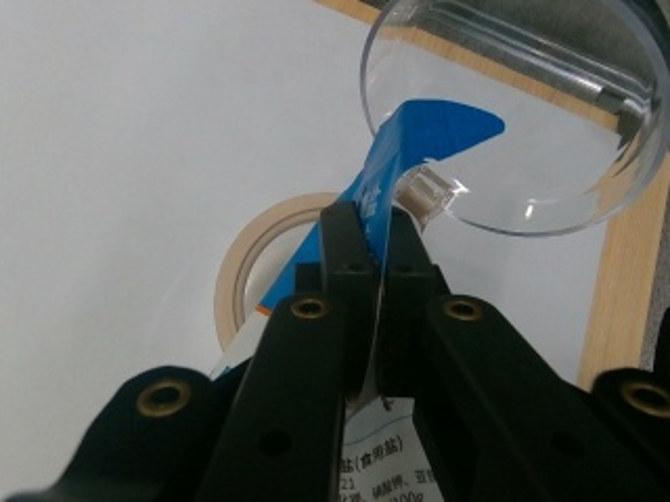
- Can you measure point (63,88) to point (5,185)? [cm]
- Straight line: 6.3 cm.
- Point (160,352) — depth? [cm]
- 23.0 cm or so.
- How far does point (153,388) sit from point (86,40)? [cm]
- About 27.5 cm apart.
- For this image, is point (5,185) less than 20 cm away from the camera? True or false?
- false
